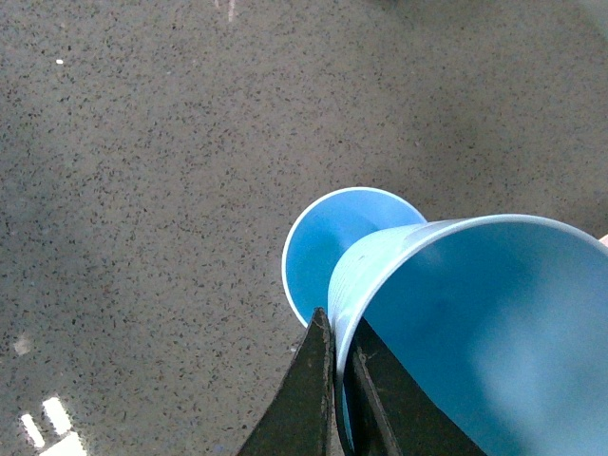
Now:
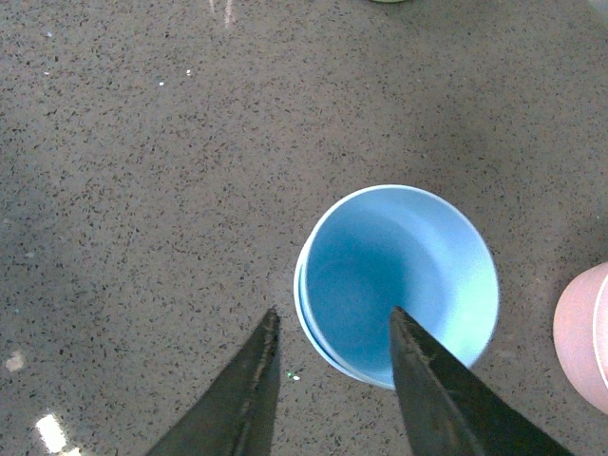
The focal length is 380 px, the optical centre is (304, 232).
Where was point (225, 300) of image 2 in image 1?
[227, 276]
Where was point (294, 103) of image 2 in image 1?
[293, 92]
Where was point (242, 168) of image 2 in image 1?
[244, 153]
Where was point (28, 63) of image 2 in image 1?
[42, 51]
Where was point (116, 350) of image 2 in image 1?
[124, 320]
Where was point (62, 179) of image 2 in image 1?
[74, 161]
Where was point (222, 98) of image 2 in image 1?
[226, 87]
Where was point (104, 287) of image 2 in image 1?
[114, 262]
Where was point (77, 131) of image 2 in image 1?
[89, 117]
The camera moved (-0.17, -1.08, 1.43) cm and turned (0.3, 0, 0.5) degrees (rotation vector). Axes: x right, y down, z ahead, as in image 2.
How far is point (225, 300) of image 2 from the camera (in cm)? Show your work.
Match in image 1: (227, 276)
Lens distortion: small
Without the rotation = (227, 276) rotated by (-0.3, 0, -0.5) degrees = (227, 279)
Shift in y = 279 − 300 = -21 px
Pixels from centre = 279 − 232 = 47 px
Depth = (focal length × move down − pixels from centre × move ahead) / shift = (380 × (-1.08) − 47 × 1.43) / (-21) = (-410.4 − 67.21) / (-21) = -477.61 / (-21) = 22.7 cm
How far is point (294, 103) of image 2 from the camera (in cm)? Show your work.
Match in image 1: (293, 92)
Lens distortion: small
Without the rotation = (293, 92) rotated by (-0.3, 0, -0.5) degrees = (292, 94)
Shift in y = 94 − 103 = -9 px, too small to triangulate
Depth by eye ≈ 25.9 cm
